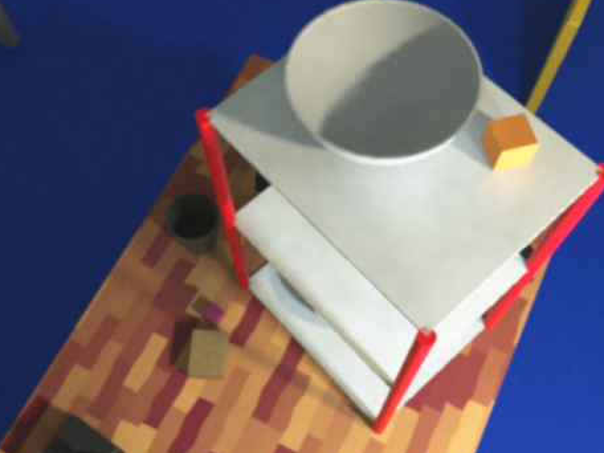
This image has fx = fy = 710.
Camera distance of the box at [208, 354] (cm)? 110.5 cm
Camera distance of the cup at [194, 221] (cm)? 122.4 cm
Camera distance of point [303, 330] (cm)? 114.8 cm
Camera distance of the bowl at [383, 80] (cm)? 74.4 cm
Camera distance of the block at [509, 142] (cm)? 67.3 cm
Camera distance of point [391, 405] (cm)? 88.0 cm
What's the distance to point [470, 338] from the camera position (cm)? 114.0 cm
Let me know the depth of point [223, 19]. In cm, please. 232.5 cm
